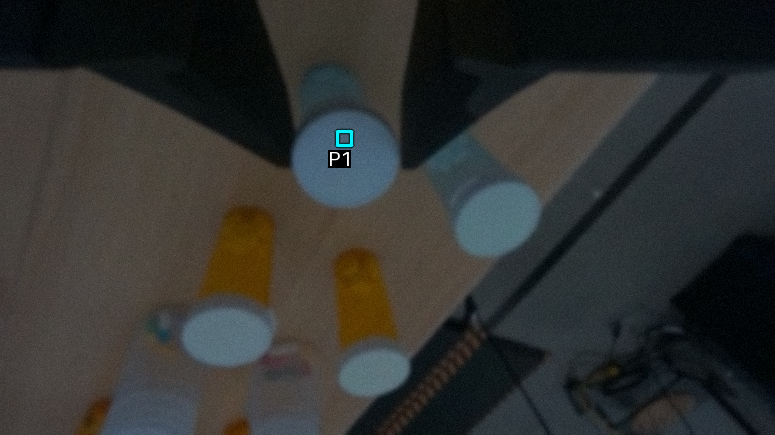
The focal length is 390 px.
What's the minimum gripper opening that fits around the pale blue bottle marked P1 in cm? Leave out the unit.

2.5

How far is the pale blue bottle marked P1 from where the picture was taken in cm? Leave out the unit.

9.5

